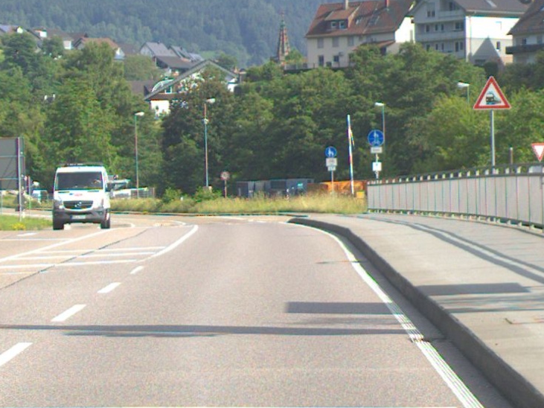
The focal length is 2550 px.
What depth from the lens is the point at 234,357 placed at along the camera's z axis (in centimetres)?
1995

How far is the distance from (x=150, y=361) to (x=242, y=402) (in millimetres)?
3369

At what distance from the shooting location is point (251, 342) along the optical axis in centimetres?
2166

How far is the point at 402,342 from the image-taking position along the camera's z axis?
70.6 feet

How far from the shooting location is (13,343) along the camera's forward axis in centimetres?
2182

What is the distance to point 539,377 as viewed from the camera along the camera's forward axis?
631 inches

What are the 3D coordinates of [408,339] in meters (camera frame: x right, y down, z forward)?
(1.17, 1.15, 21.77)

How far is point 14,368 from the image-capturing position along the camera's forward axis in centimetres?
1906

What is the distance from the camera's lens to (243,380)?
17.9 meters

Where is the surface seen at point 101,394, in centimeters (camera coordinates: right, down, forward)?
(-113, 126, 1695)

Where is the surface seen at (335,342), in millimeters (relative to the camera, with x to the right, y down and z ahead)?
(537, 1168, 21634)

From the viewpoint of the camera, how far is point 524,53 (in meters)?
57.1

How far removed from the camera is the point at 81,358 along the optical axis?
19.9 meters
